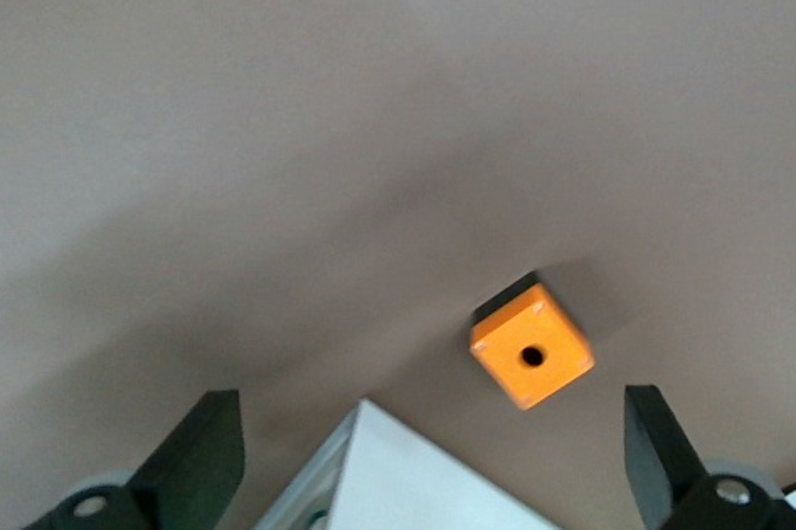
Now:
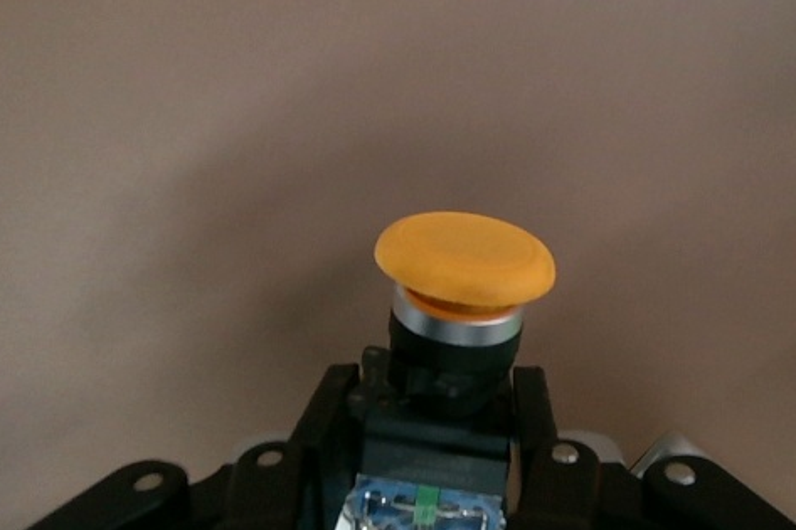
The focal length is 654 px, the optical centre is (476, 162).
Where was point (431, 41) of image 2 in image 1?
[164, 108]
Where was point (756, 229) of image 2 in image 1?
[411, 247]
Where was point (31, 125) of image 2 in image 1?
out of view
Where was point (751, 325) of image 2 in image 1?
[414, 316]
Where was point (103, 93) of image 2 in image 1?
out of view
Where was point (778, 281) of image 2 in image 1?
[430, 284]
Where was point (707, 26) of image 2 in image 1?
[363, 102]
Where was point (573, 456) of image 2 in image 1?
on the gripper
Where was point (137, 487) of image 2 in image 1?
on the gripper
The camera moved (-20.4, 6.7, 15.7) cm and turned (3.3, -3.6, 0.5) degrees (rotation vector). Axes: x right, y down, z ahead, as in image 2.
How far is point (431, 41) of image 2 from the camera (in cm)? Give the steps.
Match in image 1: (164, 108)
Lens distortion: small
Corrected for the turn = (164, 108) rotated by (-3.3, 3.6, -0.5) degrees = (214, 149)
Parallax in x = 214 - 431 = -217 px
Pixels from centre = 214 - 476 = -262 px
Depth = (focal length * move right - pixels from centre * move ahead) / parallax = (654 * (-20.4) - (-262) * 15.7) / (-217) = (-13341.6 - (-4113.4)) / (-217) = -9228.2 / (-217) = 42.5 cm
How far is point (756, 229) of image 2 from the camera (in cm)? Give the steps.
Match in image 1: (411, 247)
Lens distortion: small
Corrected for the turn = (411, 247) rotated by (-3.3, 3.6, -0.5) degrees = (453, 286)
Parallax in x = 453 - 756 = -303 px
Pixels from centre = 453 - 476 = -23 px
Depth = (focal length * move right - pixels from centre * move ahead) / parallax = (654 * (-20.4) - (-23) * 15.7) / (-303) = (-13341.6 - (-361.1)) / (-303) = -12980.5 / (-303) = 42.8 cm
